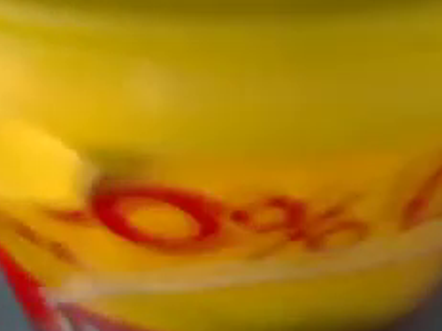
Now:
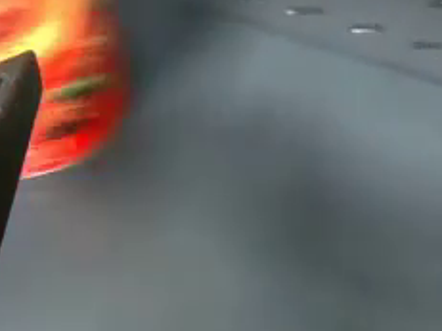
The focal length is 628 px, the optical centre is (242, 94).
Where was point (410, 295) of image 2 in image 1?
out of view
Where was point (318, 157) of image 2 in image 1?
out of view
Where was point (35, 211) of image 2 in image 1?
out of view
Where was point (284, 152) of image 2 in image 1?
out of view
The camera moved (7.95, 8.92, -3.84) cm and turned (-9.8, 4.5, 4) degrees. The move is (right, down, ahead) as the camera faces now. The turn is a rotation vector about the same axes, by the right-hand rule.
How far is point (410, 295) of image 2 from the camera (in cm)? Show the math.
Same point in image 1: out of view, so can't triangulate
Depth by eye ≈ 22.6 cm
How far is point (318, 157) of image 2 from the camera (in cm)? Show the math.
Same point in image 1: out of view, so can't triangulate
Depth by eye ≈ 25.8 cm
